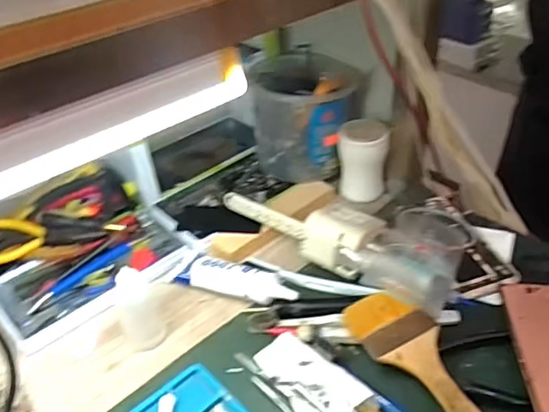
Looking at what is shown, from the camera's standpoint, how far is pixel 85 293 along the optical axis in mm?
519

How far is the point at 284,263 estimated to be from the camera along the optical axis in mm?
530

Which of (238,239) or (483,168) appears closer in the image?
(483,168)

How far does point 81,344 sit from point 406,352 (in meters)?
0.281

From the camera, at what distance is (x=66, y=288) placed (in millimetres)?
531

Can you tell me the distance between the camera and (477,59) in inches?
44.75

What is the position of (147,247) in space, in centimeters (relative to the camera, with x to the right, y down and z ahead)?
(-13.5, 4.4, 57.0)

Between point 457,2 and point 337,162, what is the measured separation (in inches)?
28.94

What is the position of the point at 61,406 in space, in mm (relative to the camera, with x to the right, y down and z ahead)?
(-169, 159, 429)

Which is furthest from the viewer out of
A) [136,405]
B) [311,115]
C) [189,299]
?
[311,115]

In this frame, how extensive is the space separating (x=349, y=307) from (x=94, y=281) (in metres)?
0.262

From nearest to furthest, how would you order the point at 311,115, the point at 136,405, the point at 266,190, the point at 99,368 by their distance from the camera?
the point at 136,405
the point at 99,368
the point at 311,115
the point at 266,190

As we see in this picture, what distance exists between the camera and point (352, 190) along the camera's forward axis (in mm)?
612

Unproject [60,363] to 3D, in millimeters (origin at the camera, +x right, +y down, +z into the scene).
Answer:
(-184, 135, 465)

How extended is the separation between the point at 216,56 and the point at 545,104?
0.628 m

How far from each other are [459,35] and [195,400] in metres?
1.018

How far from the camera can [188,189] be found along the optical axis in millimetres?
635

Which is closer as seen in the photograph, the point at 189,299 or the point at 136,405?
the point at 136,405

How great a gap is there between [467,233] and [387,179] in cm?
11.9

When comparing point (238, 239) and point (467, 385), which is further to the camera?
point (238, 239)

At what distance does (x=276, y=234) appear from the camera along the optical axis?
55.3 cm

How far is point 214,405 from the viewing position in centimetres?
41.2

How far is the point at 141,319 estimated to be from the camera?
45.8cm
